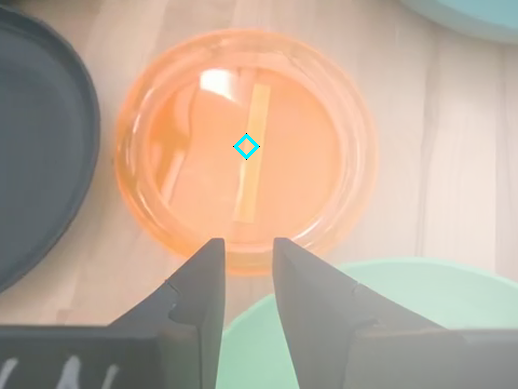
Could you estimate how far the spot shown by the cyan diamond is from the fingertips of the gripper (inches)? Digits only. 4.8
